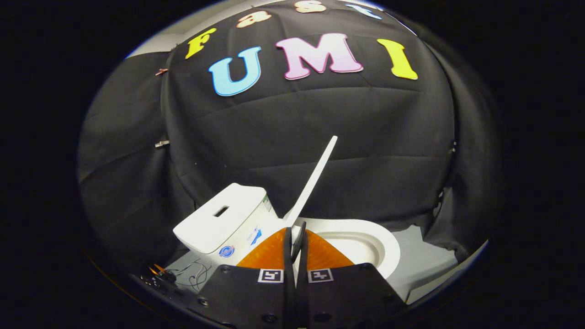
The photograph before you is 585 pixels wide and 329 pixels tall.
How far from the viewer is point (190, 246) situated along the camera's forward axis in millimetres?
276

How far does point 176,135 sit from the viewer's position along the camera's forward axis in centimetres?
87.4

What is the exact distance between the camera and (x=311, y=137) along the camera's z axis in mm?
715

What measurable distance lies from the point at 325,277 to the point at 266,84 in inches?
32.45

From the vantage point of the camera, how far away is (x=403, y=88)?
1.571ft

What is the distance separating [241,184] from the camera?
979mm

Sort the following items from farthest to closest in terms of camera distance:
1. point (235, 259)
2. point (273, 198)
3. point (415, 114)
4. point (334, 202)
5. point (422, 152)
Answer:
1. point (273, 198)
2. point (334, 202)
3. point (422, 152)
4. point (415, 114)
5. point (235, 259)

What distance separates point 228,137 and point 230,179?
0.34 metres

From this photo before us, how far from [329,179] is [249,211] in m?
0.49

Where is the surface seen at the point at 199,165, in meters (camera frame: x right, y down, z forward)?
(-0.774, -0.049, 1.005)

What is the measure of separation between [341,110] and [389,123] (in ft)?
0.82

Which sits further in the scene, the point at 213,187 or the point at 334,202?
the point at 213,187

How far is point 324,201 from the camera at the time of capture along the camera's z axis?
0.87 metres

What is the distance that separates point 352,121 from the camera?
63.1 cm

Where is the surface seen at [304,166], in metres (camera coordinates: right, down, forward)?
(0.041, -0.024, 0.800)

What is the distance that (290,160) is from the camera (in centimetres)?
80.3

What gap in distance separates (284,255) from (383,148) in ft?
2.42

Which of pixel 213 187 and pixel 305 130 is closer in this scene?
pixel 305 130

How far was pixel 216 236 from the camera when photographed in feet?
1.02

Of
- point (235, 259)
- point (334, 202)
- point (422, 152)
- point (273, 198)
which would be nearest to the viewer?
point (235, 259)

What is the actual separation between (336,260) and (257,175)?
869 mm

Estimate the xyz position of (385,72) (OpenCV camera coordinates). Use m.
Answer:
(0.427, -0.538, 0.466)

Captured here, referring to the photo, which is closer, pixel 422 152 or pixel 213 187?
pixel 422 152
